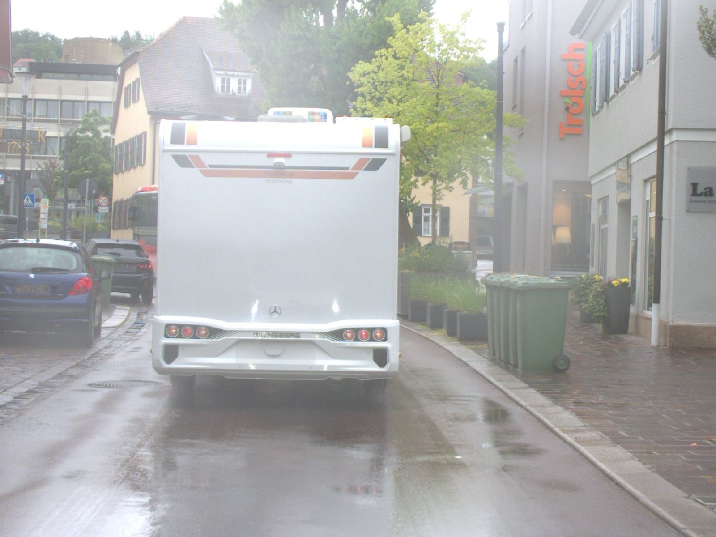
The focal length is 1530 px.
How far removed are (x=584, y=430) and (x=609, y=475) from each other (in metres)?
2.34

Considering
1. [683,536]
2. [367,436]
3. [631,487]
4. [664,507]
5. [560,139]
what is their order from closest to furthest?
[683,536] < [664,507] < [631,487] < [367,436] < [560,139]

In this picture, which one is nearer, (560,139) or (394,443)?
(394,443)

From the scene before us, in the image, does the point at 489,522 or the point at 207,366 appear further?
the point at 207,366

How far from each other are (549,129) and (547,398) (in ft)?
79.4

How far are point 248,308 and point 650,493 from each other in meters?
5.20

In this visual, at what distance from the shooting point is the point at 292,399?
1354 centimetres

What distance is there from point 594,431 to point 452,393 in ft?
11.0

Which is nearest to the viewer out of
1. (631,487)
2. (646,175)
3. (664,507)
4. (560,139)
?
(664,507)

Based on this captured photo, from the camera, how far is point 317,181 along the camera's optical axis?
13596 millimetres

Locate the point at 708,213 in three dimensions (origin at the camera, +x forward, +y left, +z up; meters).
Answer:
(21.51, -4.90, 0.77)

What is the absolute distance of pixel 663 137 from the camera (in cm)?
2392

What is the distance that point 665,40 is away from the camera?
24.0m

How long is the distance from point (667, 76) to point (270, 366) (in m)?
12.1

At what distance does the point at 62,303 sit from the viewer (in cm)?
2089

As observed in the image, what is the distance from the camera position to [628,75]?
2958 cm

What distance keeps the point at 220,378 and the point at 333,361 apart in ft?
3.31

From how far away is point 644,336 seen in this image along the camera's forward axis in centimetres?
2436

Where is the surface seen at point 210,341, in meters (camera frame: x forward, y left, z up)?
(13.57, 1.30, -0.64)

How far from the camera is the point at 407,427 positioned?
13.5 meters

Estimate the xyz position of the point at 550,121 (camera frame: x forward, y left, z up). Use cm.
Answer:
(3837, -482, 367)

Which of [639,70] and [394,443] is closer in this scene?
[394,443]

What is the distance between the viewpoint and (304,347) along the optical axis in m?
13.6
